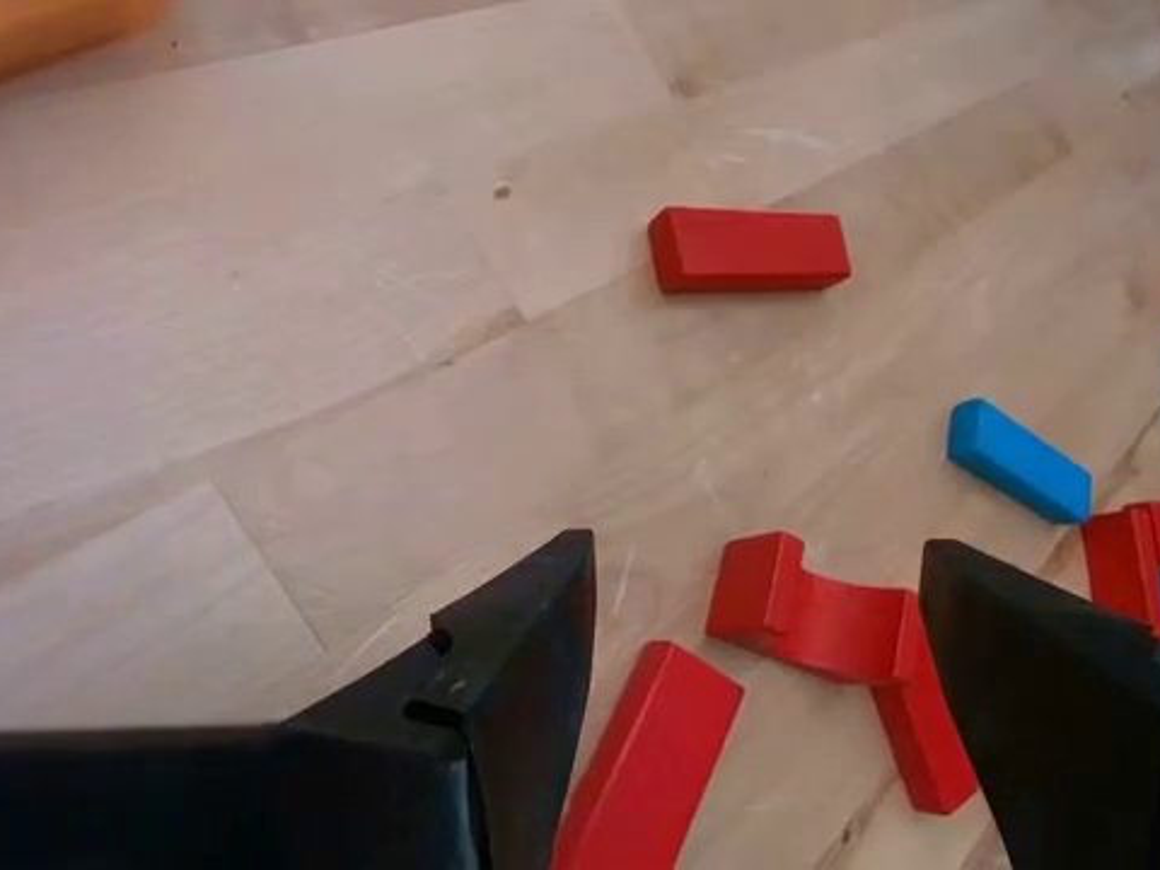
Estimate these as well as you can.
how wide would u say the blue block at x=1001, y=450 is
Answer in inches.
1.1 in
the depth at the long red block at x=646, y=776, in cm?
20.7 cm
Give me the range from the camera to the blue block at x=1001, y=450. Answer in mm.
318 mm
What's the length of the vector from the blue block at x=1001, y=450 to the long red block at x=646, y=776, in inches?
7.7 in
